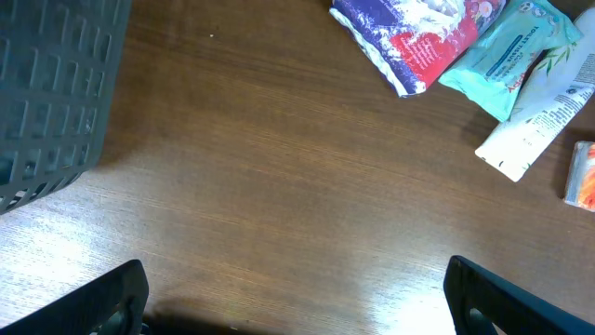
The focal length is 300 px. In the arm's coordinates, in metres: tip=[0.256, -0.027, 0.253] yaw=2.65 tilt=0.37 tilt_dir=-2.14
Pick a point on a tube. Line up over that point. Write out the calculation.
Tube: pixel (559, 88)
Where the gripper would land: (290, 178)
Error right in the picture ≈ 0.284 m
Error up in the picture ≈ 0.101 m
Picture right, in the arm's axes = (cos(yaw), sin(yaw)) = (cos(2.65), sin(2.65)) = (-0.882, 0.472)
Picture up, in the arm's axes = (-sin(yaw), cos(yaw)) = (-0.472, -0.882)
Move = error right × picture right + error up × picture up = 0.284 × (-0.882, 0.472) + 0.101 × (-0.472, -0.882) = (-0.298, 0.045) m
Target = tip + move = (0.256, -0.027) + (-0.298, 0.045) = (-0.042, 0.018) m
Length of the move = √((-0.298)² + 0.045²) = 0.301 m
Lined up already (within 0.02 m)? 0.301 ≥ 0.02, so no
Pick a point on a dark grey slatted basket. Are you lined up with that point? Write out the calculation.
Dark grey slatted basket: pixel (60, 35)
Where the gripper would land: (290, 178)
Error right in the picture ≈ -0.177 m
Error up in the picture ≈ 0.122 m
Picture right, in the arm's axes = (cos(yaw), sin(yaw)) = (cos(2.65), sin(2.65)) = (-0.882, 0.472)
Picture up, in the arm's axes = (-sin(yaw), cos(yaw)) = (-0.472, -0.882)
Move = error right × picture right + error up × picture up = -0.177 × (-0.882, 0.472) + 0.122 × (-0.472, -0.882) = (0.099, -0.191) m
Target = tip + move = (0.256, -0.027) + (0.099, -0.191) = (0.355, -0.218) m
Length of the move = √(0.099² + (-0.191)²) = 0.215 m
Lined up (within 0.02 m)? 0.215 ≥ 0.02, so no
